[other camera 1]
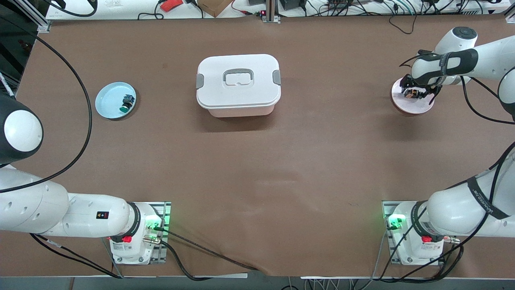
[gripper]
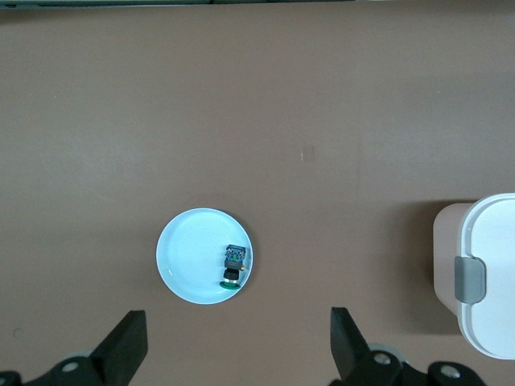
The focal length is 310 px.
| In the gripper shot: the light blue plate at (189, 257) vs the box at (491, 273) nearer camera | the box |
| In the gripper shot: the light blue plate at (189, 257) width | 184 millimetres |
